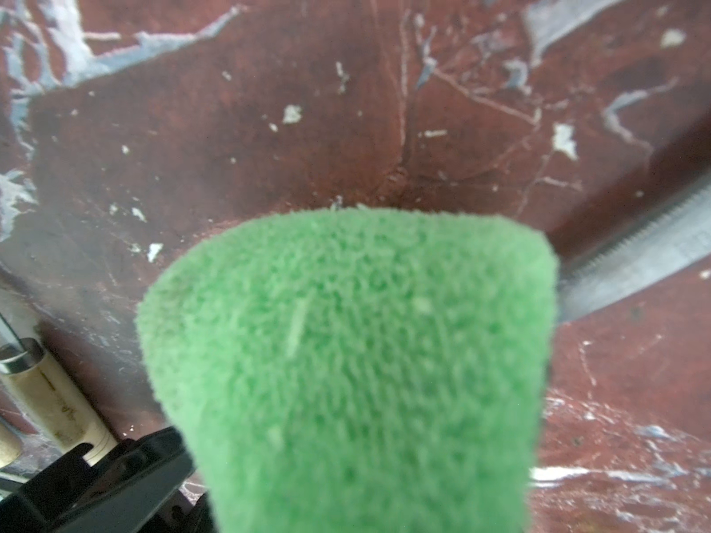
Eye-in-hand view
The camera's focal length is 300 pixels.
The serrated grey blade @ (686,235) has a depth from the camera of 0.068 m.
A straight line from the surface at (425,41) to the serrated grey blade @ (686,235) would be 0.075 m long.
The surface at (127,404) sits 0.201 m from the camera.
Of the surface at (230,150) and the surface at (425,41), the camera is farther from the surface at (230,150).
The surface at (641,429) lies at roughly 0.110 m from the camera.
